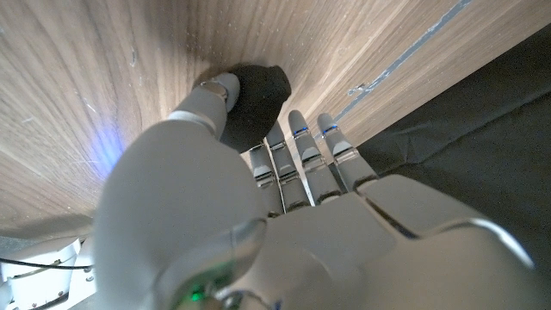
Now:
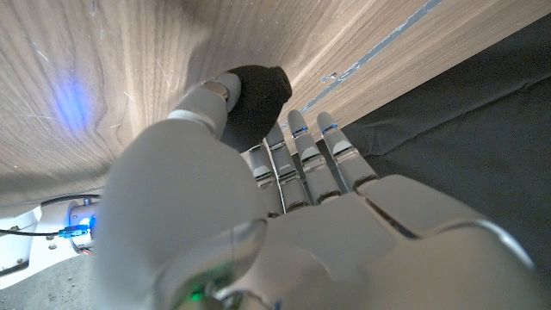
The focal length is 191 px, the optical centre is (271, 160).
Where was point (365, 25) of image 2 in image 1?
[394, 31]
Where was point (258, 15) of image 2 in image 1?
[284, 40]
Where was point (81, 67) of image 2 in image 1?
[122, 113]
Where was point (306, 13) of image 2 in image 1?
[331, 30]
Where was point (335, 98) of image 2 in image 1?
[362, 109]
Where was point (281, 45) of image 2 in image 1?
[306, 65]
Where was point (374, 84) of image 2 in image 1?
[405, 89]
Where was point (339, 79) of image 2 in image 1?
[367, 90]
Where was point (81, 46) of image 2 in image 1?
[123, 94]
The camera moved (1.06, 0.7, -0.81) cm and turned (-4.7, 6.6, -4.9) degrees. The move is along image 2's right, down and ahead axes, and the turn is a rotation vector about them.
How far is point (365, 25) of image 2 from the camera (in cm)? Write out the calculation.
Match in image 1: (394, 31)
Lens distortion: small, but non-square pixels can throw off triangulation
Estimated depth ≈ 19.0 cm
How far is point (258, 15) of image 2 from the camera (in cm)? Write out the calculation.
Match in image 1: (284, 40)
Lens distortion: small, but non-square pixels can throw off triangulation
Estimated depth ≈ 14.5 cm
